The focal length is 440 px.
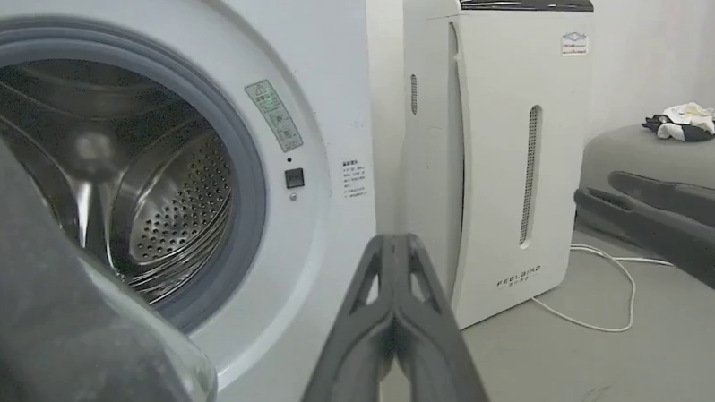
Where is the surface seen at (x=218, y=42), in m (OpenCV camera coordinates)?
(-0.136, -0.154, 0.444)

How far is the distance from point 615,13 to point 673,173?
2.076 feet

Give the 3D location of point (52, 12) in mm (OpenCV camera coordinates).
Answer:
(-253, -156, 384)

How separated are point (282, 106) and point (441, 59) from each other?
42.9cm

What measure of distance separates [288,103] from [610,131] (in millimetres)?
1445

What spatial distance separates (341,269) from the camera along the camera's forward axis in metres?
0.56

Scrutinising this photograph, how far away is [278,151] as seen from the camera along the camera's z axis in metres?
0.50

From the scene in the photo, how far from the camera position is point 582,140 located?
3.137 ft

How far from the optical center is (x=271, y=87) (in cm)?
47.8

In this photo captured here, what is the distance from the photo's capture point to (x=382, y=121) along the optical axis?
111.6 centimetres

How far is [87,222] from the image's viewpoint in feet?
2.53

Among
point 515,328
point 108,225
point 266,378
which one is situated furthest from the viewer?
point 515,328

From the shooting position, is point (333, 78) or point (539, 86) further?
point (539, 86)

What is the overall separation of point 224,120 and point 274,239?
0.15 metres

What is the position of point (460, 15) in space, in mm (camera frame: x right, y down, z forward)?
(174, -319, 747)

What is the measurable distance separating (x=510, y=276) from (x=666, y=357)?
363 millimetres

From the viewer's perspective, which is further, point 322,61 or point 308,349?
point 308,349

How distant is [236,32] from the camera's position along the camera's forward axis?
447mm

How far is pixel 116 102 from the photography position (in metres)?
0.76

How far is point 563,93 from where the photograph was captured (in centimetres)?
89.7

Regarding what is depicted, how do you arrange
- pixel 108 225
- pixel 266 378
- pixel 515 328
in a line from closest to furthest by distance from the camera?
1. pixel 266 378
2. pixel 108 225
3. pixel 515 328

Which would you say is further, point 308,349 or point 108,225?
point 108,225

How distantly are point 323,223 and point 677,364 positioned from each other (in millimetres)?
808
